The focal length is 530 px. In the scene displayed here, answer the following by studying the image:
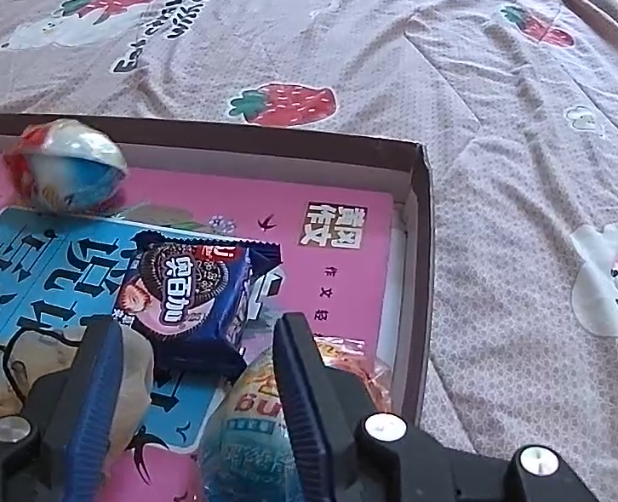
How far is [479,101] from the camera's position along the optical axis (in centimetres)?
35.2

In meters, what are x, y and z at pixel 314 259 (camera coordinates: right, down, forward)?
(0.003, 0.004, 0.250)

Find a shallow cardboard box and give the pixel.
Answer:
(416, 245)

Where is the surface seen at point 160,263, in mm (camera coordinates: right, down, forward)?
(-62, 6, 213)

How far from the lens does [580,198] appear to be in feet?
0.911

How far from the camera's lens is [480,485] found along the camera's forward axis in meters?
0.077

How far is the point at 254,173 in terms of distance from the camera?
29.1cm

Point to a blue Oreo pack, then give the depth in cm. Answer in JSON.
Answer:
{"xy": [197, 289], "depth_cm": 20.4}

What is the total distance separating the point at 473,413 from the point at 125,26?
44.4 centimetres

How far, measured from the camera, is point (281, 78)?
0.380 m

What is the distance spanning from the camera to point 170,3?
1.565 ft

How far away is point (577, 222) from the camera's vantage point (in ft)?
0.868

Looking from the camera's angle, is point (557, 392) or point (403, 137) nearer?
point (557, 392)

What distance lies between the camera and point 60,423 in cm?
7.9

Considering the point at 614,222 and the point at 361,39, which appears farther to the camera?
the point at 361,39

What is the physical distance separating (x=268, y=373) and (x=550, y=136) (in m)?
0.267

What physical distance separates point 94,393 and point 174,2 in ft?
1.600

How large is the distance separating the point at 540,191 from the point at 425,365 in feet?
0.535

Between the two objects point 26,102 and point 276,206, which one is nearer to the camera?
point 276,206
